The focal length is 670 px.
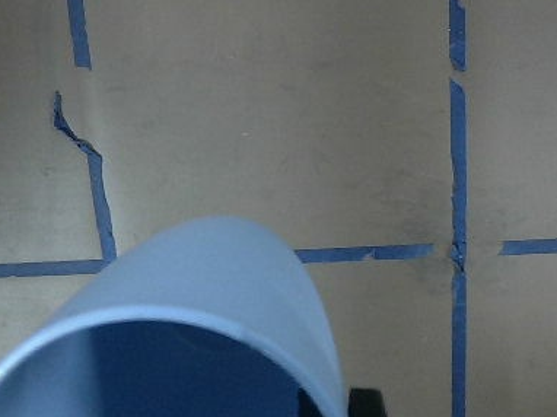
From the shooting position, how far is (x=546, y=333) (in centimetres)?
46.3

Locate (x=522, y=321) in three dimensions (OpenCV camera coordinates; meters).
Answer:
(0.168, 0.078, 0.462)

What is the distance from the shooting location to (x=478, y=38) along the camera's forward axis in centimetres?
41.1

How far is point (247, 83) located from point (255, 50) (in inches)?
0.86

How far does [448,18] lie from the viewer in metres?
0.409

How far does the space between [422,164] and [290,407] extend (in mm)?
269

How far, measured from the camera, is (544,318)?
46.0 cm

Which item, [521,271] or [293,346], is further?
[521,271]

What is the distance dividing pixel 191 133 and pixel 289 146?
64mm

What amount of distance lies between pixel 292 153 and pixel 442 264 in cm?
12.6

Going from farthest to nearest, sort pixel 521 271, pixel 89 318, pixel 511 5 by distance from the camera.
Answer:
pixel 521 271 > pixel 511 5 > pixel 89 318

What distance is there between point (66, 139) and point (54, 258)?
84 millimetres

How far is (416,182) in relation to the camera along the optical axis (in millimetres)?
439

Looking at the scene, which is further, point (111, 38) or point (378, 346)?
point (378, 346)

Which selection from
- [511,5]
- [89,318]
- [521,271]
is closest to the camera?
[89,318]

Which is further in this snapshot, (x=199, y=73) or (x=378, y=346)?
(x=378, y=346)

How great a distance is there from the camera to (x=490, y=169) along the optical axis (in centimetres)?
43.4

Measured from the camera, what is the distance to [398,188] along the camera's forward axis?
0.441 meters

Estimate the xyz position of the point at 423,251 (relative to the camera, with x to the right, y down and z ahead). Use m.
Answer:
(0.097, 0.029, 0.451)

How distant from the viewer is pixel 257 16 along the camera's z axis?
415 mm

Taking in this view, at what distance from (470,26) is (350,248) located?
0.162 m

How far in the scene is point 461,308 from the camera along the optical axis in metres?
0.462

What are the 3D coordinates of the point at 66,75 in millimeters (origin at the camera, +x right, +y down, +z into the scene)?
(-135, -85, 431)
